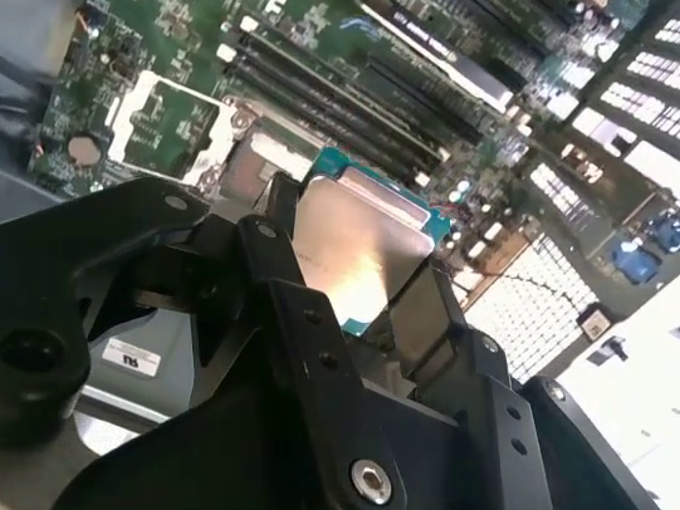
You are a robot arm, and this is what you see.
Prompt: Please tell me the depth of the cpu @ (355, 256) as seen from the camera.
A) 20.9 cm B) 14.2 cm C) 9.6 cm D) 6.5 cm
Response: B

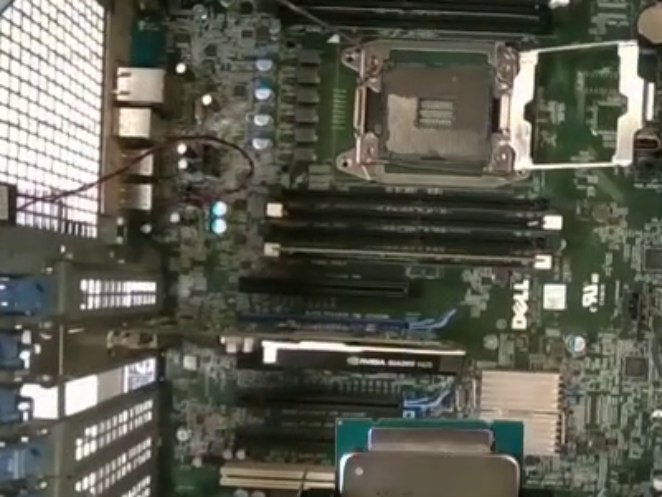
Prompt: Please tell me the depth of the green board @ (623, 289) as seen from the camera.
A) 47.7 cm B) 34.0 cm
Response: B

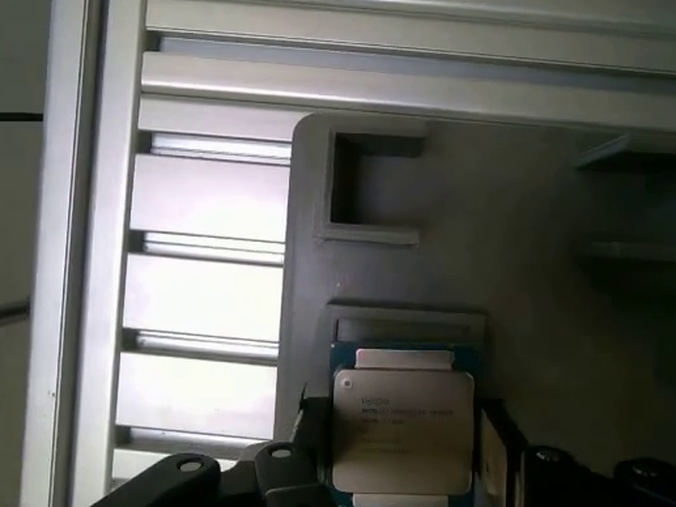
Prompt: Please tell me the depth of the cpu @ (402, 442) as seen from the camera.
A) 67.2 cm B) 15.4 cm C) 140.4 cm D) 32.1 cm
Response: B

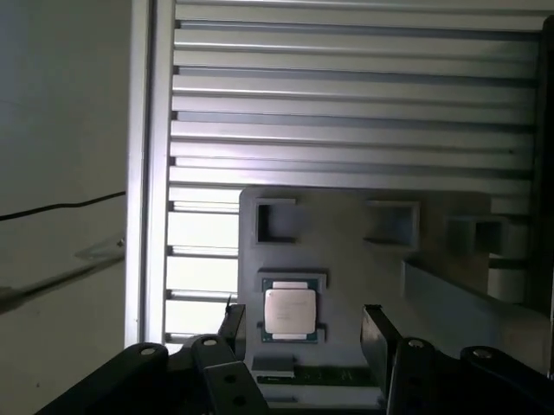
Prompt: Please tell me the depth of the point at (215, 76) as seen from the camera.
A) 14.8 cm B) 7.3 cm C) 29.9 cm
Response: C

